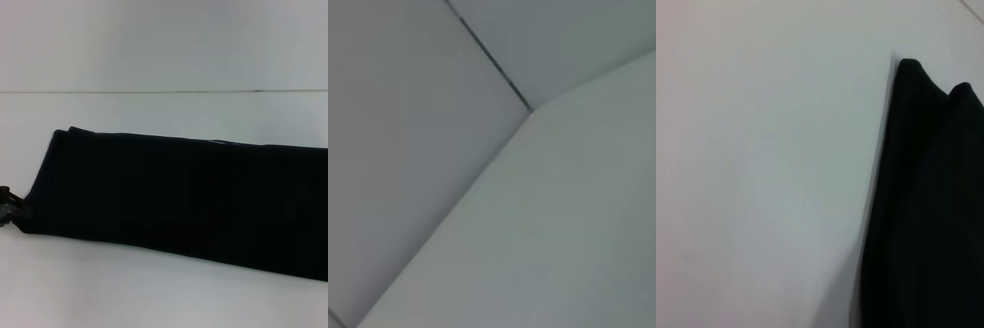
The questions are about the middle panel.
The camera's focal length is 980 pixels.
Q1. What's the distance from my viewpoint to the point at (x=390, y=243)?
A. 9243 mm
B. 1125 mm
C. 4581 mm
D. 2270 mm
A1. B. 1125 mm

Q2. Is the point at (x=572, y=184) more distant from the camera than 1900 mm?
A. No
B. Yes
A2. A. No

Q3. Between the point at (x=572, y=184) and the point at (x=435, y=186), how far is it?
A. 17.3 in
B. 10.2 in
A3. B. 10.2 in

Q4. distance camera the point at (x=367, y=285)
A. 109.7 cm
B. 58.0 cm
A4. A. 109.7 cm

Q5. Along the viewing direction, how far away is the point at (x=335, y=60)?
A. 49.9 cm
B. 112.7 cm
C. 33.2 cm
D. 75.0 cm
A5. B. 112.7 cm

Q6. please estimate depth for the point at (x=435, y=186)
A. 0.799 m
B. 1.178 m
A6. B. 1.178 m

